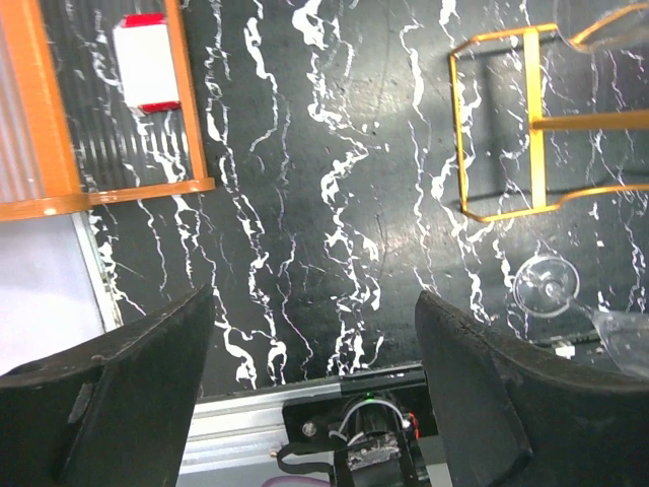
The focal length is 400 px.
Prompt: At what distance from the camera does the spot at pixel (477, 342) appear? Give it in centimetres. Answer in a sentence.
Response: From the lens, the spot at pixel (477, 342) is about 9.2 cm away.

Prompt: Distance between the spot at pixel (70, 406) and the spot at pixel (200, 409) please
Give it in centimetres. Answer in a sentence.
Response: The spot at pixel (70, 406) and the spot at pixel (200, 409) are 43.3 cm apart.

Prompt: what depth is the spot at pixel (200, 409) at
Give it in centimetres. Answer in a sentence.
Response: The spot at pixel (200, 409) lies at roughly 45.5 cm from the camera.

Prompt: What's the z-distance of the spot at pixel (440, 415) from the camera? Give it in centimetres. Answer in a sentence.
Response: The spot at pixel (440, 415) is at a depth of 11.8 cm.

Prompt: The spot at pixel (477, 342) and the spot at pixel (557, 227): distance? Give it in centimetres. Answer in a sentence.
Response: Going straight from the spot at pixel (477, 342) to the spot at pixel (557, 227) covers 36.9 cm.

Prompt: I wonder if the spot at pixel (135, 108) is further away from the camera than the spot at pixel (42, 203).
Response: Yes

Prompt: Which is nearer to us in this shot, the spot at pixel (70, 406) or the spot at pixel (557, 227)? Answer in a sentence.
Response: Between the spot at pixel (70, 406) and the spot at pixel (557, 227), the lens is nearest to the spot at pixel (70, 406).

